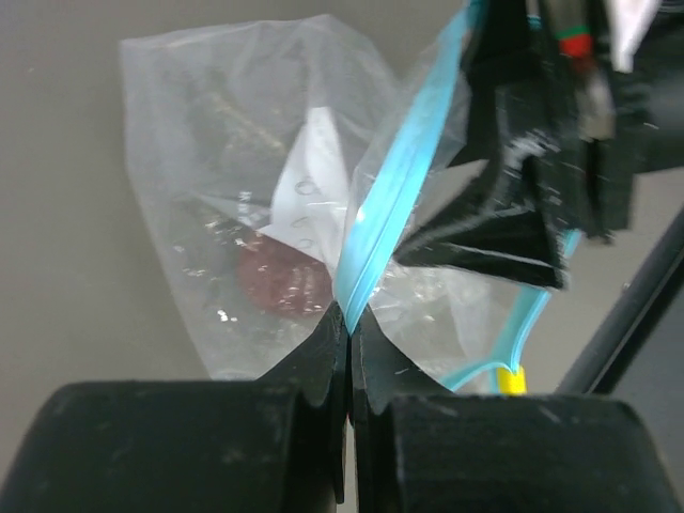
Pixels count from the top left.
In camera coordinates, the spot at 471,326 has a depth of 0.31 meters.
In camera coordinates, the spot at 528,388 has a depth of 0.33 meters.
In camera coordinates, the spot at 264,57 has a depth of 0.29 meters.
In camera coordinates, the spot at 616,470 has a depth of 0.03 meters.
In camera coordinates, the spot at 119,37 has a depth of 0.28 meters.
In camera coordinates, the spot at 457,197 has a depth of 0.17 meters.
